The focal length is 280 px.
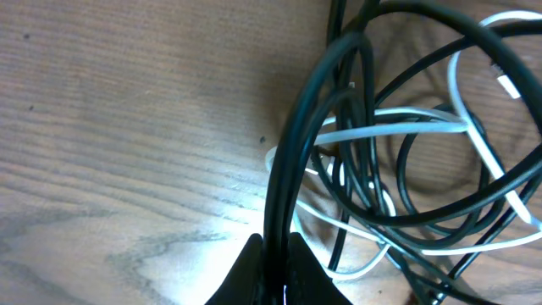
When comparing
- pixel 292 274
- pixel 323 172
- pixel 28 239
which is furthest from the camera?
pixel 28 239

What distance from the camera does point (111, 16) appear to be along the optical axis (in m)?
0.157

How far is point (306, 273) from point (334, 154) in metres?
0.103

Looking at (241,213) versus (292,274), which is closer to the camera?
(292,274)

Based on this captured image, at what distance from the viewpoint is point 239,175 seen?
0.547ft

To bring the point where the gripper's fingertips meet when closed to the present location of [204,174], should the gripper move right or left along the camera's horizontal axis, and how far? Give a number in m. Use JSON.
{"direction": "left", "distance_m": 0.041}

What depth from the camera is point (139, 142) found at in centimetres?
16.5

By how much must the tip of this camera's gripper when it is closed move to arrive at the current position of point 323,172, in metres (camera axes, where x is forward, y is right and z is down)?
(0.058, 0.029, -0.023)

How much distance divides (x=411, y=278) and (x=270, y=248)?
0.131 meters

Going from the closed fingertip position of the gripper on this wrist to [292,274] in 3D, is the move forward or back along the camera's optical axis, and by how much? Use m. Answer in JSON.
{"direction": "back", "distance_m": 0.029}

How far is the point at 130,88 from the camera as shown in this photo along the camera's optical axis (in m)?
0.161

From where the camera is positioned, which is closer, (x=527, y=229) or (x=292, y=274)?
(x=292, y=274)

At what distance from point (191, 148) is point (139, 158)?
3.3 cm

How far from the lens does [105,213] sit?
171 mm

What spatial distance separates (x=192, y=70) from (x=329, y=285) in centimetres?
13.9

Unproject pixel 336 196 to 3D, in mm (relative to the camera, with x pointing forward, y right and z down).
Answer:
(154, 35, 24)

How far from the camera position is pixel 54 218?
0.172 m

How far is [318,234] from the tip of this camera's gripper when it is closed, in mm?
82

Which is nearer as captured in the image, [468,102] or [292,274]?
[292,274]

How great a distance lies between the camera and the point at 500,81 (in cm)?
15.7

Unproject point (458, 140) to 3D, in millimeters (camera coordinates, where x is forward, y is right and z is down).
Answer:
(162, 110, -7)

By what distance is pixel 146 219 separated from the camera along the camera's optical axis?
17.1cm

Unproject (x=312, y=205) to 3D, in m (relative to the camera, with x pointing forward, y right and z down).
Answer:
(0.168, 0.024, 0.032)

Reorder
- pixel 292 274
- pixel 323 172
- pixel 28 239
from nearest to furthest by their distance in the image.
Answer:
pixel 292 274 → pixel 323 172 → pixel 28 239

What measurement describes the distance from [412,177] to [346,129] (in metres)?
0.059

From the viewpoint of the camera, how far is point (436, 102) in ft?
0.522
